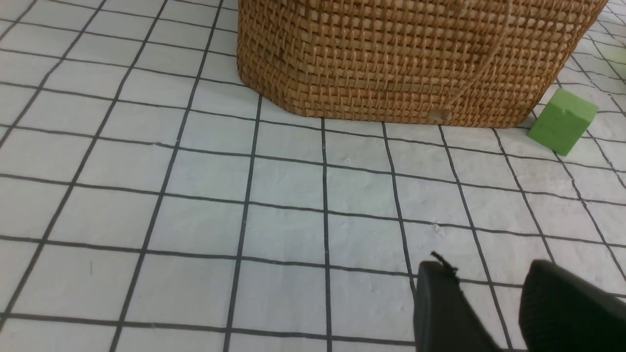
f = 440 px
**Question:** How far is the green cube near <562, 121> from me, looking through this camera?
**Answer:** 13.3 inches

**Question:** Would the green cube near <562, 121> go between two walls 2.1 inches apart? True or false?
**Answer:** True

